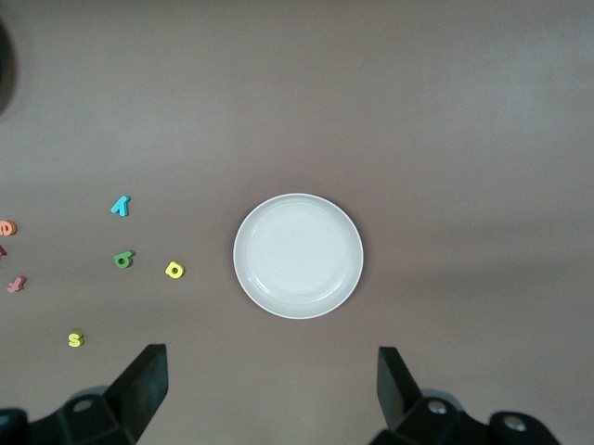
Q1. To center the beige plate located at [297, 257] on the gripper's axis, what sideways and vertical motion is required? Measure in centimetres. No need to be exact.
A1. 1 cm to the right and 4 cm down

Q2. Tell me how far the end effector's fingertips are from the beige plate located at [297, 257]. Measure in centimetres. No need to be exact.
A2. 41 cm

